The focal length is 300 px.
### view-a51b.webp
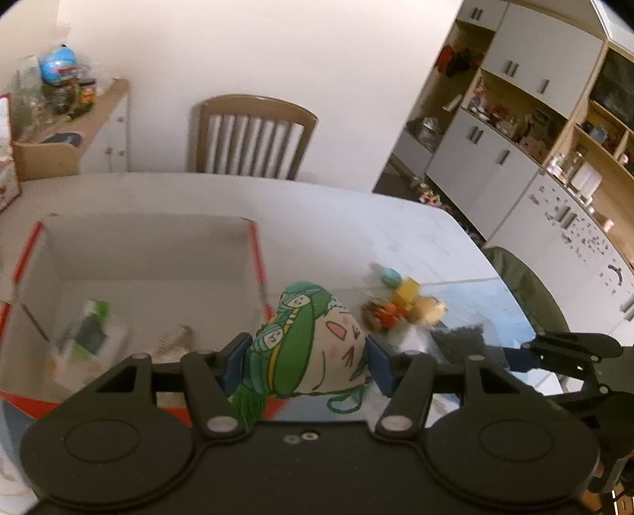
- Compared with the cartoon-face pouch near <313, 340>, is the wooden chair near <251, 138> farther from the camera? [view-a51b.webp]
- Yes.
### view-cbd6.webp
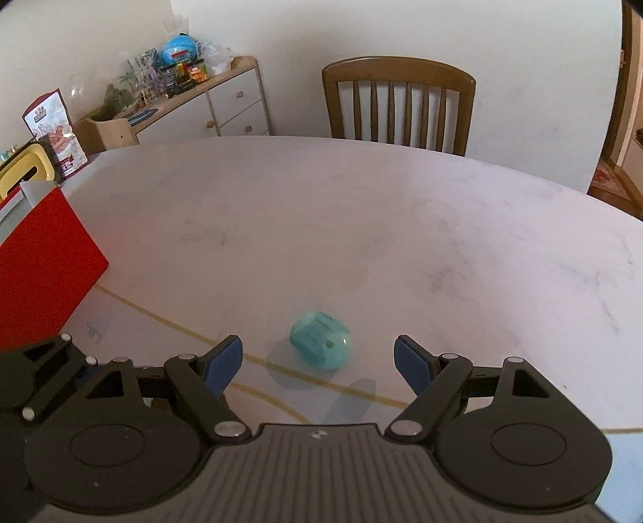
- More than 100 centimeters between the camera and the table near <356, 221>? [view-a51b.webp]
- No.
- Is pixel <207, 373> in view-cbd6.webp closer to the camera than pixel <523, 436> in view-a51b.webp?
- No.
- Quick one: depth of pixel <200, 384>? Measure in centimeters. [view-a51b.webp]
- 7.8 centimeters.
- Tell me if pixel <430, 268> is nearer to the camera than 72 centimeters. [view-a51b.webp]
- Yes.
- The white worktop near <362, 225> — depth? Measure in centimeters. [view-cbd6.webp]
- 25.4 centimeters.
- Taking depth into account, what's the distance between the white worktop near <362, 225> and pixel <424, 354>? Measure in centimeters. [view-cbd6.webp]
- 16.8 centimeters.
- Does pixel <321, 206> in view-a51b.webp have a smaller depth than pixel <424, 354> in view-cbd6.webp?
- No.
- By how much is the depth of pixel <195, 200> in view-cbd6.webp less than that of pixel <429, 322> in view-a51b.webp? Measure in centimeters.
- 10.2 centimeters.
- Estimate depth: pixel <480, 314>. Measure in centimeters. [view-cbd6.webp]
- 18.1 centimeters.
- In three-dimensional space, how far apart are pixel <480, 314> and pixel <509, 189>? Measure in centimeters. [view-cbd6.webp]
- 16.9 centimeters.
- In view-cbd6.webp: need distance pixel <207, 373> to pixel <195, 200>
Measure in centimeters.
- 28.1 centimeters.
